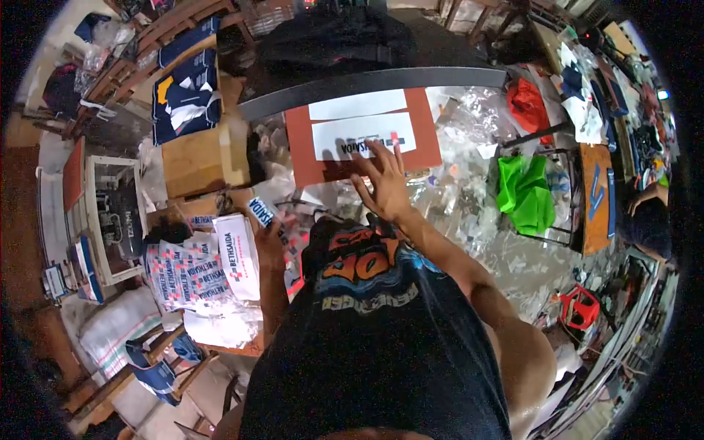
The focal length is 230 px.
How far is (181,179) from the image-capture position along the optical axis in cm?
84.8

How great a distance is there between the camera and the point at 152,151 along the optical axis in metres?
1.43

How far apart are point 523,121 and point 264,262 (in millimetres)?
1608

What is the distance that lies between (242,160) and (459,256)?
1199 mm

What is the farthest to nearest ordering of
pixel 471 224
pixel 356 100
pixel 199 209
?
pixel 471 224 → pixel 199 209 → pixel 356 100

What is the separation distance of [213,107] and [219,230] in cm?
51.5

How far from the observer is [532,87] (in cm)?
88.6

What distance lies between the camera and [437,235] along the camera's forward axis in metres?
0.42

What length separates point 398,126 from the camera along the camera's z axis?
0.54m

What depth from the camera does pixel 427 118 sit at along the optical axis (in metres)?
0.53

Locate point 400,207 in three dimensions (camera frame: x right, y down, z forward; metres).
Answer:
(0.117, -0.012, 0.442)

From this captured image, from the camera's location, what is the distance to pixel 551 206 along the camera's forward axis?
1.17m

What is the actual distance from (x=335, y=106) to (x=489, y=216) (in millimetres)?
1352

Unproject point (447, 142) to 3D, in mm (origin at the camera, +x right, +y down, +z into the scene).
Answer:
(683, -464, 1298)

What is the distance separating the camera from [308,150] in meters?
0.55

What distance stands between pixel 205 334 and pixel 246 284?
0.43m

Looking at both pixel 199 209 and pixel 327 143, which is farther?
pixel 199 209

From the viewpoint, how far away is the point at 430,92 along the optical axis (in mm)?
1377

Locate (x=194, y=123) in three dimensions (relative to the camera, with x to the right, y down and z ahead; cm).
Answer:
(-62.9, -38.4, 75.4)

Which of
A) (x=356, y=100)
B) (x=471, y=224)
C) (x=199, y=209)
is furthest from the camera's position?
(x=471, y=224)

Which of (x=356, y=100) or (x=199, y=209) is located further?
(x=199, y=209)

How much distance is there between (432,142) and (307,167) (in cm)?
33.7
